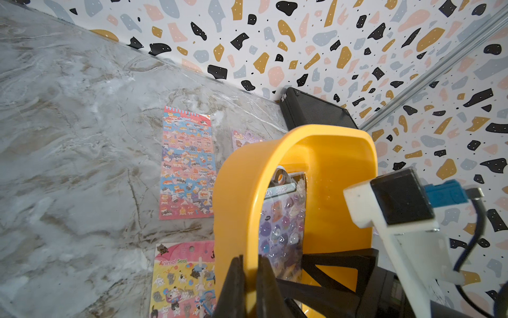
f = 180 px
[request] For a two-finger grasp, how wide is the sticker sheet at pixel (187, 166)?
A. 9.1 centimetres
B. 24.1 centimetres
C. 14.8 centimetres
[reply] A
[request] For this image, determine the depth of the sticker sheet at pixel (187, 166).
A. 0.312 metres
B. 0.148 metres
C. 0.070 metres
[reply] A
